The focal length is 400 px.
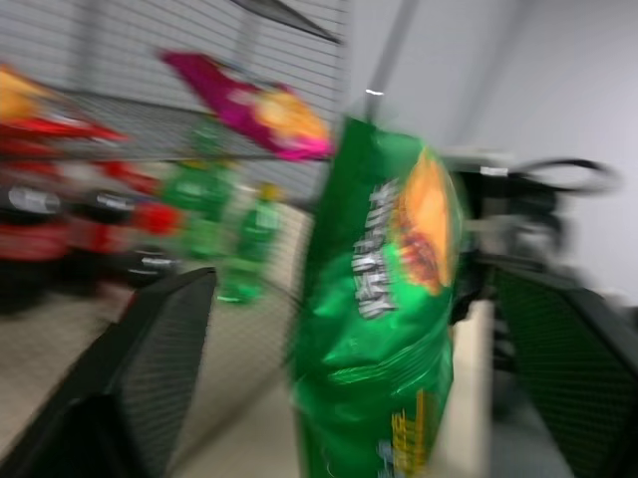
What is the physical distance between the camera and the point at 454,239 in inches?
5.92

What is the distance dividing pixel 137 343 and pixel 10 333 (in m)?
0.36

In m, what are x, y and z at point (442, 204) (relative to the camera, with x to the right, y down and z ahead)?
(0.045, -0.014, 0.144)

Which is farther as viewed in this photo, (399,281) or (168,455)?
(399,281)

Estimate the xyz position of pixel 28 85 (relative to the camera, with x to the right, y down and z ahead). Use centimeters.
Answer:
(-14.2, -7.6, 18.7)

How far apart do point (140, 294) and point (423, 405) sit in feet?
0.30

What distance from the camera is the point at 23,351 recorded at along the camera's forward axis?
321 millimetres

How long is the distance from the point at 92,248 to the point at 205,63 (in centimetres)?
22.1

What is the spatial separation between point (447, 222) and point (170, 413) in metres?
0.11

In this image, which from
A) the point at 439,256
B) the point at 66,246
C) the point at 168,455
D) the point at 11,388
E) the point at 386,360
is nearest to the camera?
the point at 168,455

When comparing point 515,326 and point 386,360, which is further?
point 386,360

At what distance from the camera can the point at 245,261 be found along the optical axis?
45.7 cm

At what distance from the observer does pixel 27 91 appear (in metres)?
0.18

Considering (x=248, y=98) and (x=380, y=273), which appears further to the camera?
(x=248, y=98)

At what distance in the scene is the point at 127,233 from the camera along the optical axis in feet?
1.25

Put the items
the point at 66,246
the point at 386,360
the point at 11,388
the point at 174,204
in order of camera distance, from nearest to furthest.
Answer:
the point at 386,360 → the point at 11,388 → the point at 66,246 → the point at 174,204

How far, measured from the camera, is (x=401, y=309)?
12.6 centimetres

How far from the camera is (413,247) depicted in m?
0.13

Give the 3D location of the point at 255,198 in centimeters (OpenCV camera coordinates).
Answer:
(-7.3, -4.9, 44.7)

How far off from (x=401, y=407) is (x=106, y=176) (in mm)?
352

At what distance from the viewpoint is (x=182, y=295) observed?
0.262 feet

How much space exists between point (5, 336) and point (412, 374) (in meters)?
0.36

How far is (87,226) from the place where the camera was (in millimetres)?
358
